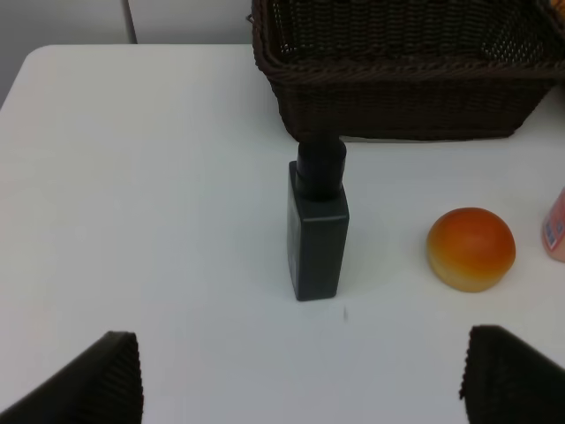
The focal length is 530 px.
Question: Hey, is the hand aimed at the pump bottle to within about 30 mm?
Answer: no

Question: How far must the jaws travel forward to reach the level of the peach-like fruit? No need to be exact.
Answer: 265 mm

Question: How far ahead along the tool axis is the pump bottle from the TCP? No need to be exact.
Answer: 221 mm

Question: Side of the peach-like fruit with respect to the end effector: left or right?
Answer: right

